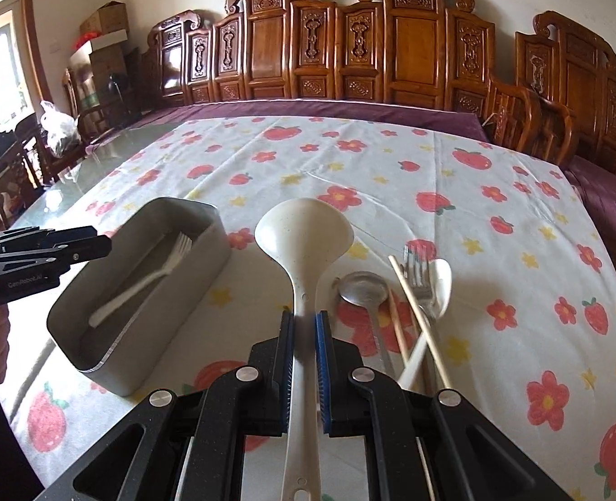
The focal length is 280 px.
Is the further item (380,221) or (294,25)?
(294,25)

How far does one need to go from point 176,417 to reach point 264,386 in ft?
0.095

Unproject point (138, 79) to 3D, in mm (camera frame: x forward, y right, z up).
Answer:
(1461, -1221, 1242)

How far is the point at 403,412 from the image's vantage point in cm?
6.2

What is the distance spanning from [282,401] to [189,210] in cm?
27.9

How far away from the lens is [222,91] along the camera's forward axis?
131.8cm

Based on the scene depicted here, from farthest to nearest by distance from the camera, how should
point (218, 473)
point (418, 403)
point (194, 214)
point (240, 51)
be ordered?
point (240, 51) → point (194, 214) → point (418, 403) → point (218, 473)

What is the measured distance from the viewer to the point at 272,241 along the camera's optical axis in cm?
14.3

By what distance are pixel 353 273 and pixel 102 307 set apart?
27.8 centimetres

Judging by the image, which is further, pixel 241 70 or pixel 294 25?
pixel 241 70

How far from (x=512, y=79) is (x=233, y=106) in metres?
1.297

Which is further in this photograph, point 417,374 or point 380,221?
point 380,221

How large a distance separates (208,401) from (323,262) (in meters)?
0.085

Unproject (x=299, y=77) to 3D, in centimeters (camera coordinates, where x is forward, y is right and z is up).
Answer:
(114.1, -3.8, 82.1)

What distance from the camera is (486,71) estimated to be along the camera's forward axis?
2.614 ft

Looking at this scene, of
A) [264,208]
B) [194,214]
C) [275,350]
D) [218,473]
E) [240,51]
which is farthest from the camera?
[240,51]

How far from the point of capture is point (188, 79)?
1.350 meters

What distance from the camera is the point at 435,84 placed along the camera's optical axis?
0.928m

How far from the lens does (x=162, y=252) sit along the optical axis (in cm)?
30.9

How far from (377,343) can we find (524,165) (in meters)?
0.500

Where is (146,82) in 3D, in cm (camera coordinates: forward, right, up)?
(145.8, -113.3, 118.6)

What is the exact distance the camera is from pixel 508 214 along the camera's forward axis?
315 millimetres

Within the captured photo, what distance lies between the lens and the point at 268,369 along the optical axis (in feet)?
0.279
